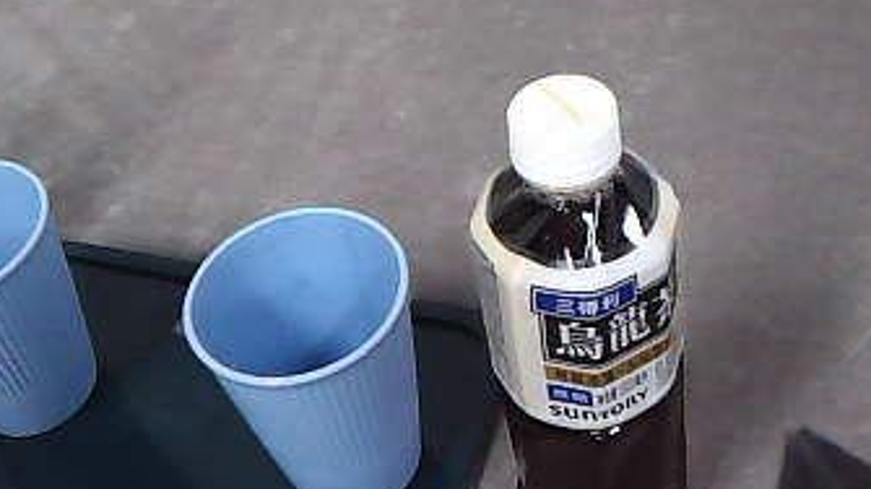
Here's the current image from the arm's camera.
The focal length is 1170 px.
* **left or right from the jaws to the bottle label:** Right.
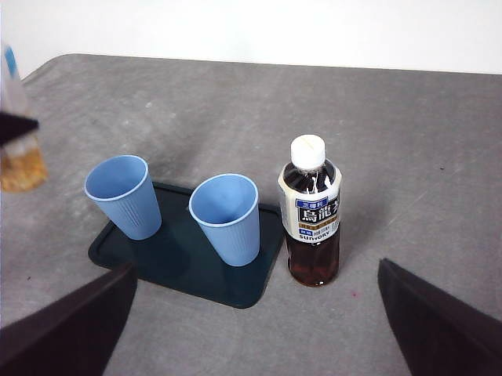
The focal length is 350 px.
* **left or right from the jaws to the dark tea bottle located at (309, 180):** Right.
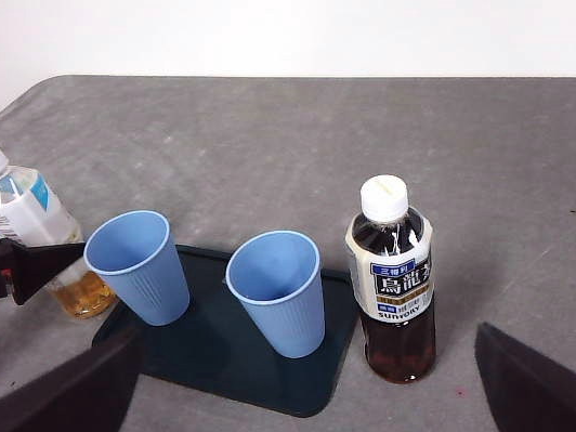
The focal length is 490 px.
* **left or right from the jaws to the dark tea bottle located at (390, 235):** Right.
